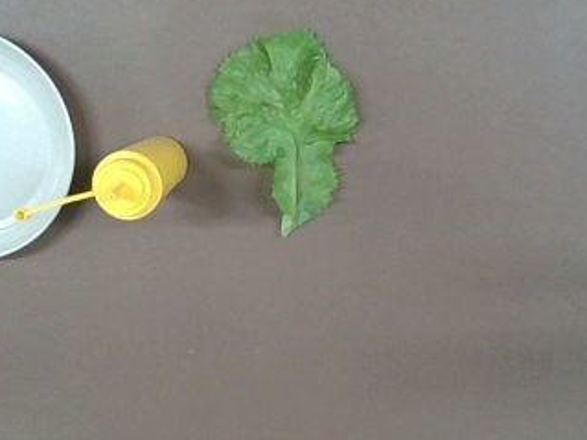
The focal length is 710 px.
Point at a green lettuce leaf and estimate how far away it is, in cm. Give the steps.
Location: (280, 102)
Edge pixels: (247, 47), (335, 189)
Apparent size = sqrt((335 - 247)^2 + (189 - 47)^2) = 167 px
Actual size ≈ 14.1 cm
Depth = focal length * actual size / apparent size = 710 * 14.1 / 167 = 59.9 cm
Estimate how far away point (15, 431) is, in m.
0.677
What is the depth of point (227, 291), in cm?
64.5
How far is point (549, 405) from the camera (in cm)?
66.0
